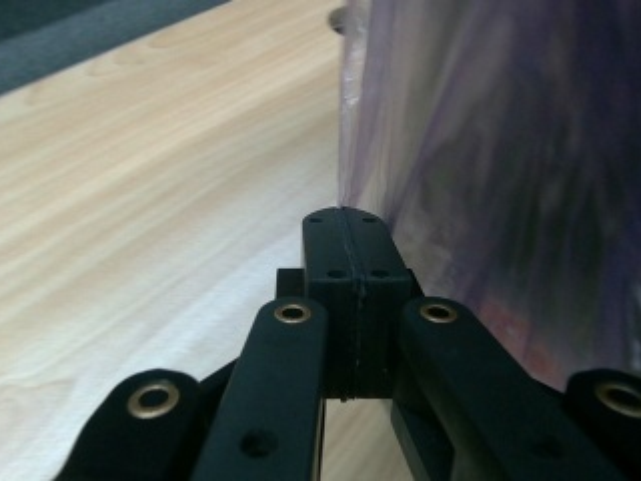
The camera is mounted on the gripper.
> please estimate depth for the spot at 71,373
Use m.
Approximately 0.171 meters.
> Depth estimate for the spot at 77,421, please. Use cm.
Close to 16.1 centimeters.
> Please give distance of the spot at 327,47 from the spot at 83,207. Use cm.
Best guess: 20.7 centimeters.
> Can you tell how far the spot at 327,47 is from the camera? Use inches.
It's about 12.6 inches away.
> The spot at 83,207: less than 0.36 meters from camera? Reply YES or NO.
YES.
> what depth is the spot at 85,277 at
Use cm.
About 19.4 centimeters.
